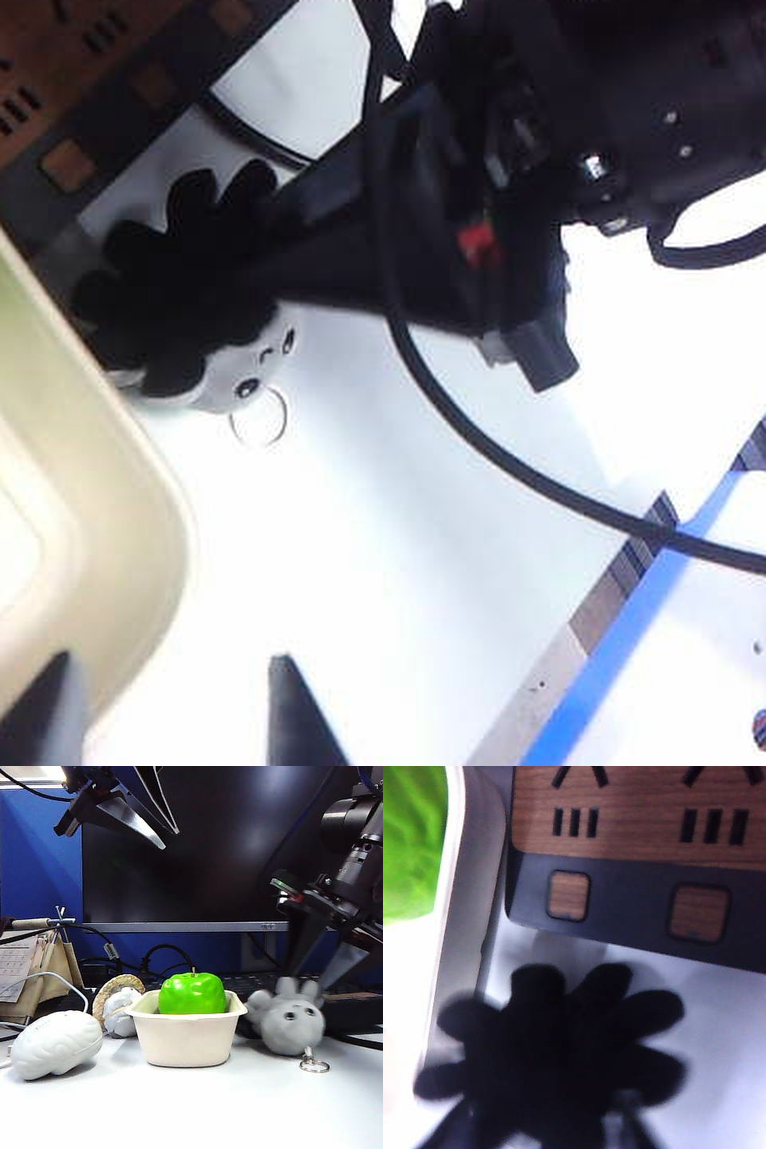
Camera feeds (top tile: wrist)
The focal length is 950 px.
Please estimate the fingertips' distance from the octopus at x=219, y=377. Reply in plain English. Answer: The octopus at x=219, y=377 lies roughly 7.9 inches from the fingertips.
whats the distance to the wood-faced power strip at x=103, y=15 from the gripper fingers
Reply in plain English. Answer: The wood-faced power strip at x=103, y=15 is located 10.0 inches from the end effector's fingertips.
